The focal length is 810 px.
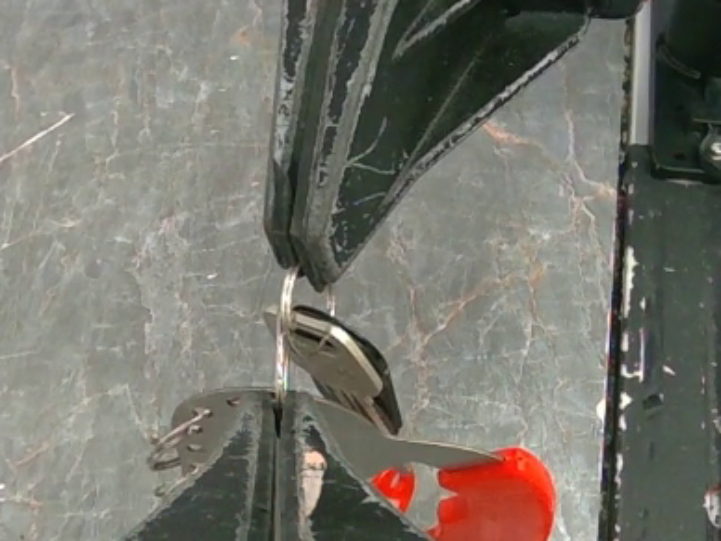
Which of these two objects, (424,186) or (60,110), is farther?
(60,110)

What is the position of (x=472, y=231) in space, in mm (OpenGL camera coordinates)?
(64, 22, -477)

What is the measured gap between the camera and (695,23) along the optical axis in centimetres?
48.6

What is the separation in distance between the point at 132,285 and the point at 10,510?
14.5 cm

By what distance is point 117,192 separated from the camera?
0.515 m

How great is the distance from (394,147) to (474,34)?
3.3 cm

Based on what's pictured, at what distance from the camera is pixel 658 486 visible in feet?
1.259

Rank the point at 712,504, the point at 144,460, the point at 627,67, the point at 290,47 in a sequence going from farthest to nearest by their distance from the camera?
the point at 627,67
the point at 144,460
the point at 712,504
the point at 290,47

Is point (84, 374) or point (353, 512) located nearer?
point (353, 512)

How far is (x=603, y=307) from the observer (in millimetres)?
441

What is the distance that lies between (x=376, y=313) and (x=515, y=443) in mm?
104

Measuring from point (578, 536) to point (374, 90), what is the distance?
0.304m

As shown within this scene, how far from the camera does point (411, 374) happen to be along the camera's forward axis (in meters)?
0.426

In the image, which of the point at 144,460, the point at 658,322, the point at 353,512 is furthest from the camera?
the point at 658,322

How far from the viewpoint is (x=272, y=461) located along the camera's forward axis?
0.109 metres

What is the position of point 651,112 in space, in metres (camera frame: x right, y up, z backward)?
(0.175, 0.095, -0.508)

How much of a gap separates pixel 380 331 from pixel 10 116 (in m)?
0.326

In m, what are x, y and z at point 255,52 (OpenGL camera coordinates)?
(-0.077, 0.156, -0.582)

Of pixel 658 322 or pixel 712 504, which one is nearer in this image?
pixel 712 504

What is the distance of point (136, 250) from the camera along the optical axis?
48.7cm

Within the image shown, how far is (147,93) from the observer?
1.862 feet

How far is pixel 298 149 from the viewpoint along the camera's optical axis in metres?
0.128

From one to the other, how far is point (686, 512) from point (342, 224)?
31.1 centimetres
